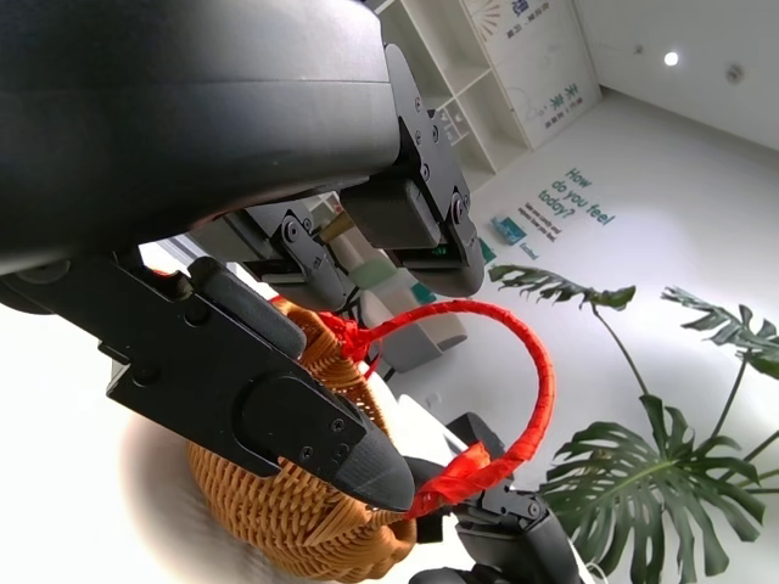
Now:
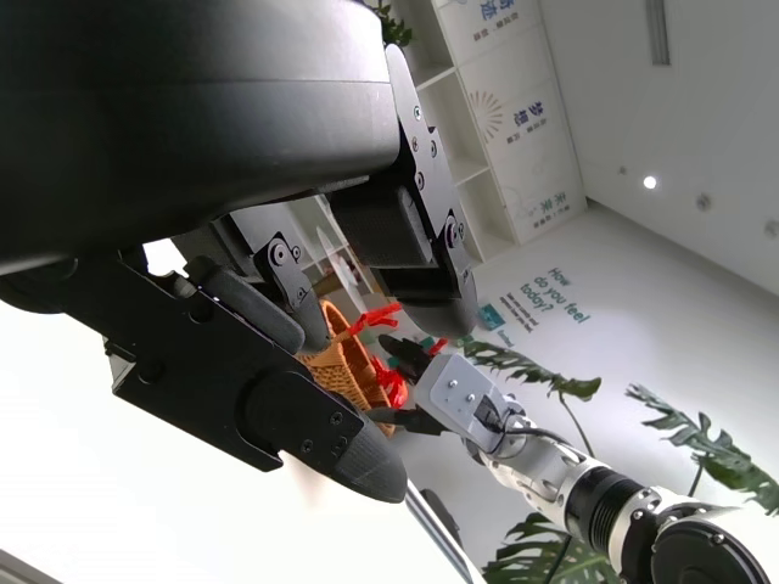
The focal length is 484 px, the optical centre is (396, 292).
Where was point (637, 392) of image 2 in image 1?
[673, 294]
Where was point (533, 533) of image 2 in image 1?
[580, 452]
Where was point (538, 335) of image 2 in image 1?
[562, 243]
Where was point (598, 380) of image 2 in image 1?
[632, 288]
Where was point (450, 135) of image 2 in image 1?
[444, 39]
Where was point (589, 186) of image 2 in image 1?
[602, 73]
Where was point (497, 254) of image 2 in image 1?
[509, 164]
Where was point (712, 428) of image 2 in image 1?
[754, 319]
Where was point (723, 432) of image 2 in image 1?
[766, 321]
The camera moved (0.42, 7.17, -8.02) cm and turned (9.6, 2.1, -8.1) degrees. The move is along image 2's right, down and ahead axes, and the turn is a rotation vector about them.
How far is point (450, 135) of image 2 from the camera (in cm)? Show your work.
Match in image 1: (444, 39)
Lens distortion: small
Without the rotation = (444, 39) rotated by (-9.6, -2.1, 8.1) degrees = (451, 142)
Disparity in y = 142 − 135 = 7 px, too small to triangulate
Depth ≈ 428.9 cm
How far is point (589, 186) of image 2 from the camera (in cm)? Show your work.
Match in image 1: (602, 73)
Lens distortion: small
Without the rotation = (602, 73) rotated by (-9.6, -2.1, 8.1) degrees = (592, 194)
Disparity in y = 194 − 186 = 8 px, too small to triangulate
Depth ≈ 429.9 cm
